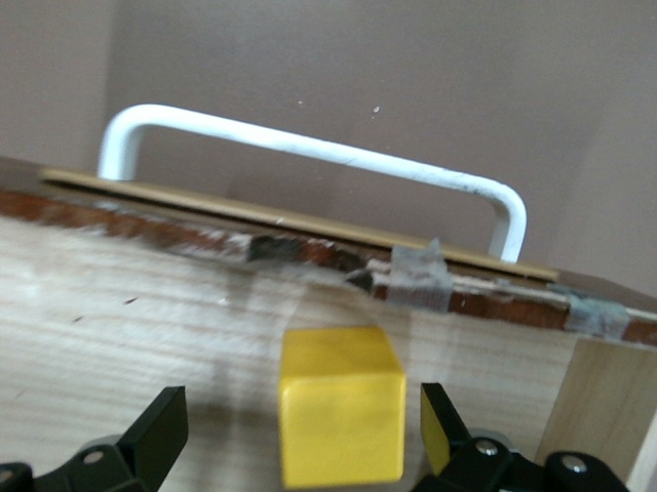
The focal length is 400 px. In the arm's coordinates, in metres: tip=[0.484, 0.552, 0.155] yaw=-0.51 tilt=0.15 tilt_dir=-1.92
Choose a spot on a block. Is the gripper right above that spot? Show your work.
Block: pixel (341, 417)
Where the gripper would land: (304, 391)
Error right in the image ~ 0.014 m
Error up in the image ~ 0.002 m
Image right, in the arm's axes = (cos(yaw), sin(yaw)) = (cos(-0.51), sin(-0.51)) = (0.873, -0.488)
Image up, in the arm's axes = (-sin(yaw), cos(yaw)) = (0.488, 0.873)
Move = error right * image right + error up * image up = 0.014 * (0.873, -0.488) + 0.002 * (0.488, 0.873) = (0.013, -0.005) m
New position = tip + move = (0.484, 0.552) + (0.013, -0.005) = (0.497, 0.547) m
Length of the move = sqrt(0.013**2 + (-0.005)**2) = 0.014 m
Lined up (within 0.02 m)? 0.014 < 0.02, so yes
